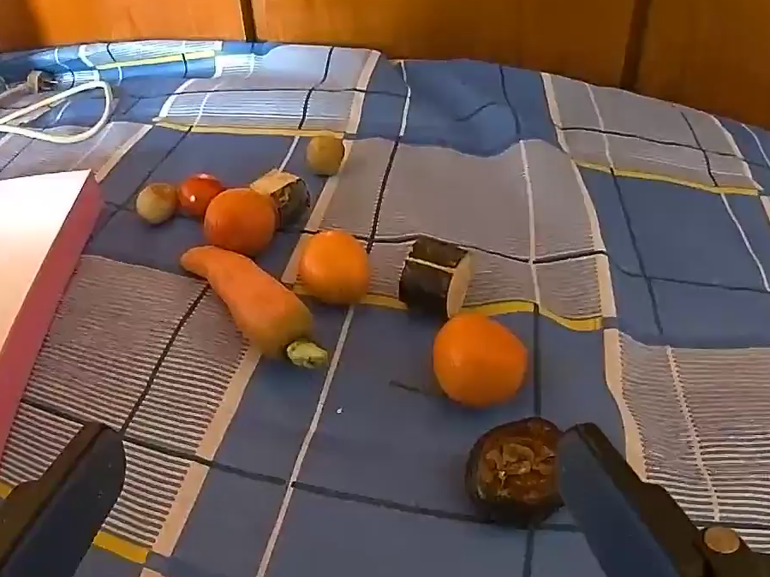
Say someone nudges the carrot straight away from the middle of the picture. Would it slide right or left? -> Left
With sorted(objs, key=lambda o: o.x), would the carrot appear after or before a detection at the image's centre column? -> Before
